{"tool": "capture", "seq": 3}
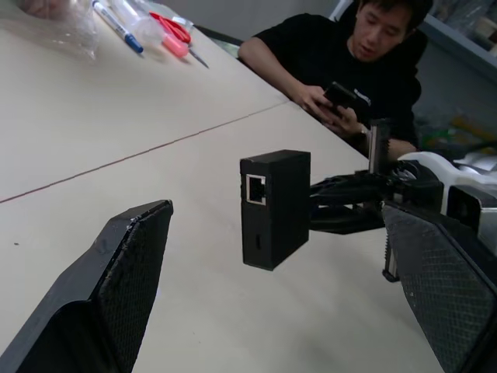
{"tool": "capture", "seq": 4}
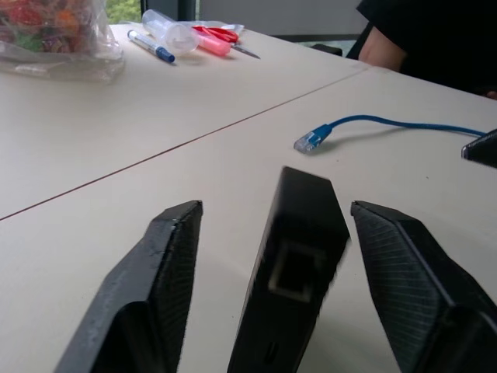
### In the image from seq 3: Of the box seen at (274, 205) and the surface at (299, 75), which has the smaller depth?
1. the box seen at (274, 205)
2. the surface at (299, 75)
1

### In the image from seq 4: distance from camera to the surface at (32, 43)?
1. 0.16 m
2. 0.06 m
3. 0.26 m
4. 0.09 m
3

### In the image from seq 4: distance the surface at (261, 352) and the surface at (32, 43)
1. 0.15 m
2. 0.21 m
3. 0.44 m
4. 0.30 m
4

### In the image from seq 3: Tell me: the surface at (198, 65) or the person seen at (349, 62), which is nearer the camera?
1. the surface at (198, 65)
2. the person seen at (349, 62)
1

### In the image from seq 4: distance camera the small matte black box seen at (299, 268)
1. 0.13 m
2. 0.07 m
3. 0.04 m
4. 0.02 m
2

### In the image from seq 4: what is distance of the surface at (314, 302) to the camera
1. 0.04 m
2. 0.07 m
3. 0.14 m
2

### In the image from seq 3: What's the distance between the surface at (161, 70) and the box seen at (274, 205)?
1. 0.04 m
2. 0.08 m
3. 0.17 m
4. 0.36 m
4

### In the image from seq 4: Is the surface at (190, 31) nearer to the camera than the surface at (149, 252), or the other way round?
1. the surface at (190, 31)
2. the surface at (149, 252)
2

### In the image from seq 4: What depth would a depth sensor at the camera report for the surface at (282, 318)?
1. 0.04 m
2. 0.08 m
2

